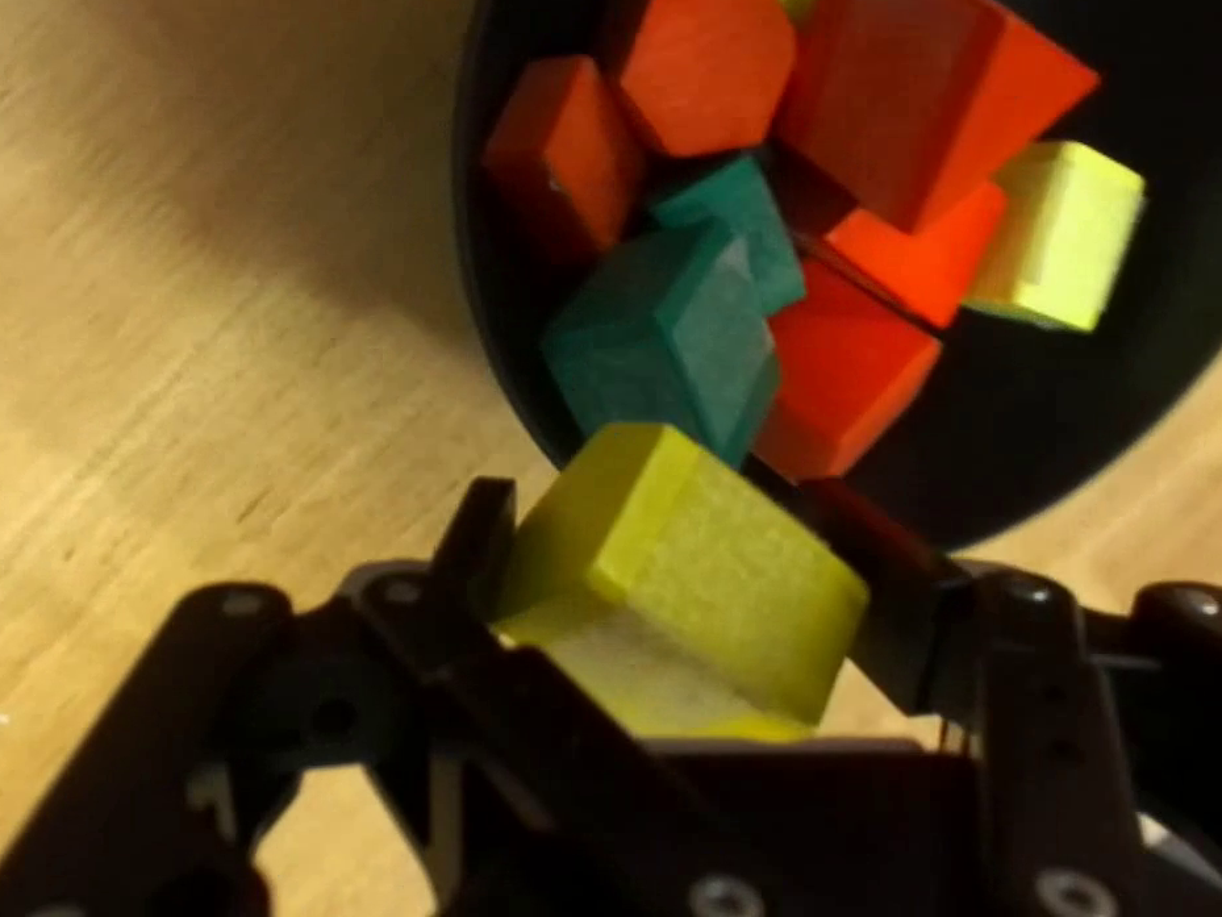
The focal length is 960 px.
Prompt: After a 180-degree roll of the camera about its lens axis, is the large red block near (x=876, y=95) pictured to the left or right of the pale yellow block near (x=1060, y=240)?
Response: right

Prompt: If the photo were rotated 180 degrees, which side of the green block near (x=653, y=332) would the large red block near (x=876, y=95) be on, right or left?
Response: left

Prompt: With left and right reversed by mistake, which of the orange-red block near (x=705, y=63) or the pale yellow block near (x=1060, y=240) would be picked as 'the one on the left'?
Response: the pale yellow block

